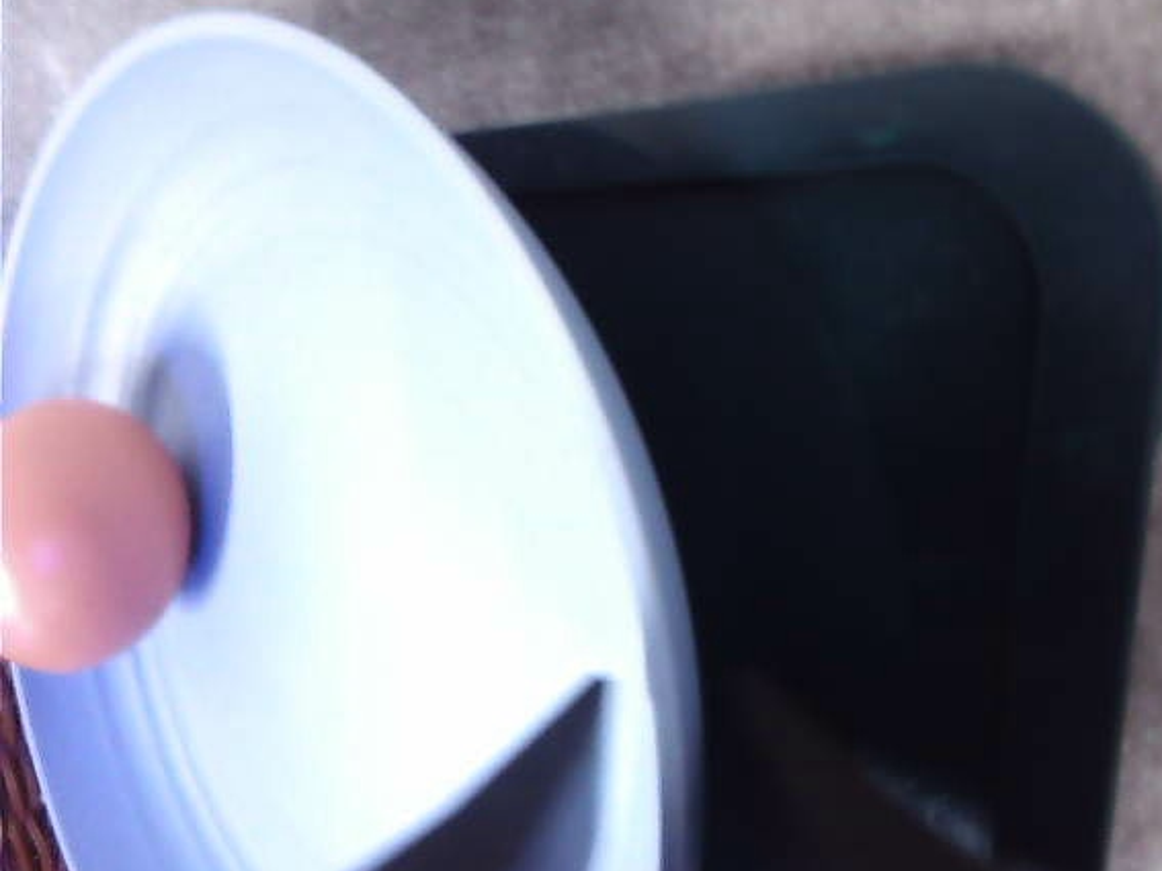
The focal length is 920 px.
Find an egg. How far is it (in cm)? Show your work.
Pixel: (83, 531)
Opposite edges: (96, 402), (96, 665)
Apparent span = 665 - 402 = 263 px
True span: about 5.3 cm
Depth = focal length * true span / apparent span = 920 * 5.3 / 263 = 18.5 cm
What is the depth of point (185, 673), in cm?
21.3
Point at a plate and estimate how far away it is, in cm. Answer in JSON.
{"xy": [412, 505], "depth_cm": 15.3}
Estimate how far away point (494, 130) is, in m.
0.137
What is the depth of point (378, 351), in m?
0.151
